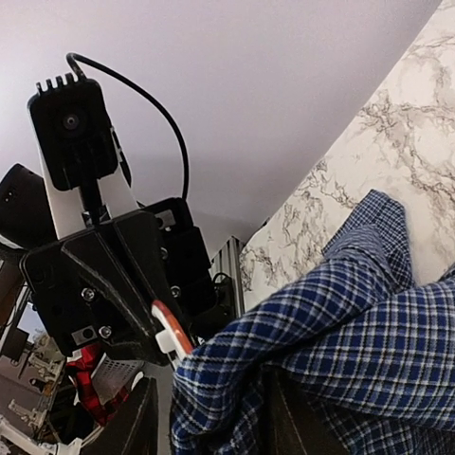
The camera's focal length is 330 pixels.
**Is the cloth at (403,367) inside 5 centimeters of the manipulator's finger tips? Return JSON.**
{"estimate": false}

